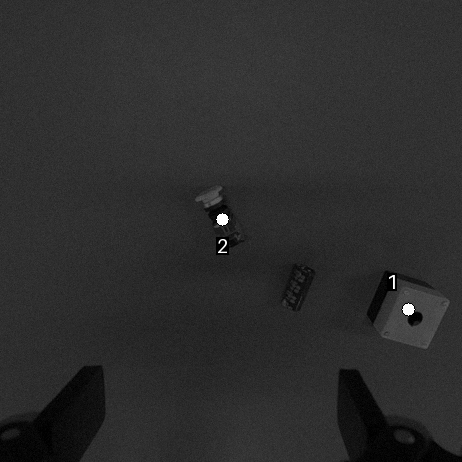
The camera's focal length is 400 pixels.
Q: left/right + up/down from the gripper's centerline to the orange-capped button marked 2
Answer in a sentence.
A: The planar move that aligns the end effector with the orange-capped button marked 2 is 2.3 cm left and 3.7 cm up.
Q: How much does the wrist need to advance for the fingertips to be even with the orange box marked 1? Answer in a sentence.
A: The forward distance from the fingertips along the gripper's axis to the orange box marked 1 is 35.5 cm.
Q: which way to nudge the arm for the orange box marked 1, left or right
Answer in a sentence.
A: Aligning the TCP with the orange box marked 1 requires a shift to the right.
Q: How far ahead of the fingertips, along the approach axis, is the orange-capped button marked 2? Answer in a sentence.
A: Projected onto the approach axis, the distance from the fingertips to the orange-capped button marked 2 comes to 35.9 cm.
